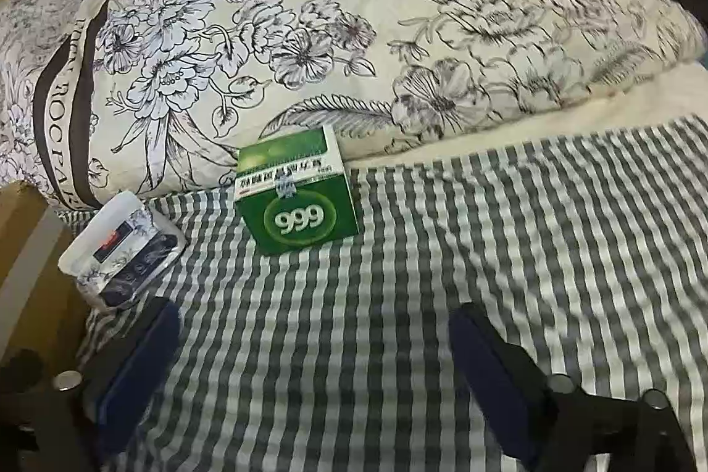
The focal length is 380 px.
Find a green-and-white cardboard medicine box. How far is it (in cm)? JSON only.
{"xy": [293, 200], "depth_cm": 29.6}
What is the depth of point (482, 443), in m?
0.170
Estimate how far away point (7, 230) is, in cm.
26.3
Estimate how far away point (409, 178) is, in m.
0.353
